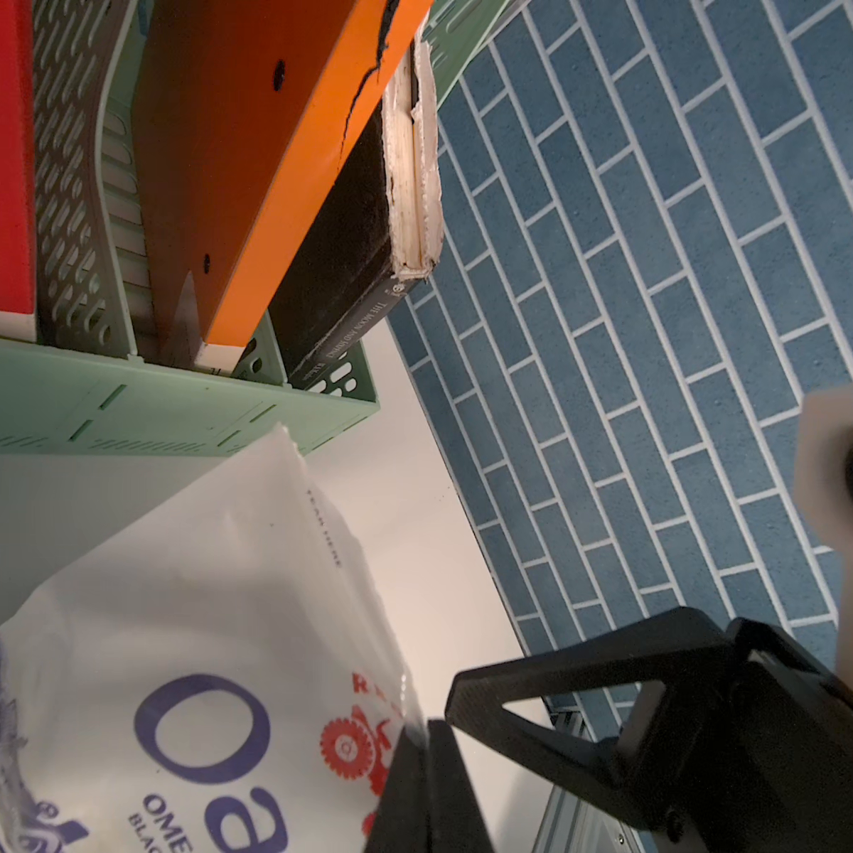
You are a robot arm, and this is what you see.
> If you had to nudge the orange folder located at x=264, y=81 out of the gripper's reach, which direction, left or right, in the camera frame would you nudge it?
left
> Would cropping away the right half of this picture keep the orange folder in view?
yes
> If you spun the picture half a turn, which of the worn dark-spined book or the orange folder would sit lower in the frame?
the orange folder
